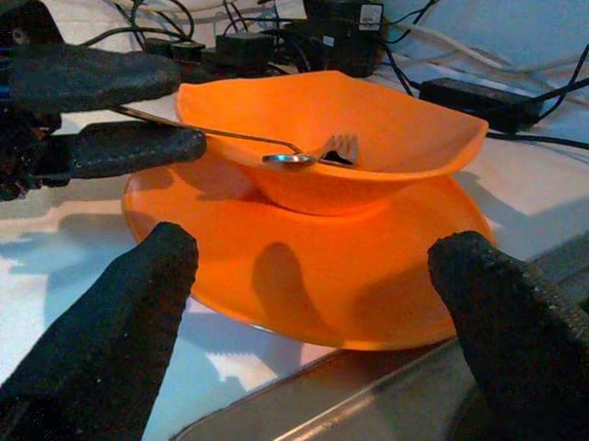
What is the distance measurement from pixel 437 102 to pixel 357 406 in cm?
41.3

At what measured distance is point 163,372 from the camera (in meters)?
0.077

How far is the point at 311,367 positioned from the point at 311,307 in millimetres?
27

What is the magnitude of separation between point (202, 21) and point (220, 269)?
0.585 meters

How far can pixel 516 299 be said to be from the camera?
0.229 ft

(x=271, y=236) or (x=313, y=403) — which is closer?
(x=313, y=403)

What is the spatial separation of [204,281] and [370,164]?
0.159 metres

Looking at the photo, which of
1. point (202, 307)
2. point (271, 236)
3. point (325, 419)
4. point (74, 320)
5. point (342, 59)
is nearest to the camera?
point (74, 320)

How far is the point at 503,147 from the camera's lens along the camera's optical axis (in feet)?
1.239

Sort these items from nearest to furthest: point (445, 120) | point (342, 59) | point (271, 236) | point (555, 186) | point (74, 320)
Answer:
point (74, 320) → point (271, 236) → point (445, 120) → point (555, 186) → point (342, 59)

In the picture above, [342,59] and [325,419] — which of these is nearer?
[325,419]

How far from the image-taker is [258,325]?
148 millimetres

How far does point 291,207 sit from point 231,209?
0.038m

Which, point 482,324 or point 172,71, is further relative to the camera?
point 172,71

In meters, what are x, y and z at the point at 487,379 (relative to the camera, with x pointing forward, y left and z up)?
(0.077, -0.041, -0.035)

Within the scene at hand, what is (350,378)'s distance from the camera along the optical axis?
0.148 metres

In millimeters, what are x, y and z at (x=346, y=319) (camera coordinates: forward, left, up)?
(162, -22, -45)

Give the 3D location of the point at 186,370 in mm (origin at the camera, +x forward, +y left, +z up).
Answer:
(149, 44, -63)

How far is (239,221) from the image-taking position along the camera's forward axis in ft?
0.731

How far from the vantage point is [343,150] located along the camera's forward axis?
0.283 m

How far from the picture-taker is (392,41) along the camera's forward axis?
56.9cm

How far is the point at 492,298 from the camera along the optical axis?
0.076 meters

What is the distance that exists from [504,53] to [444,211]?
1.025 feet
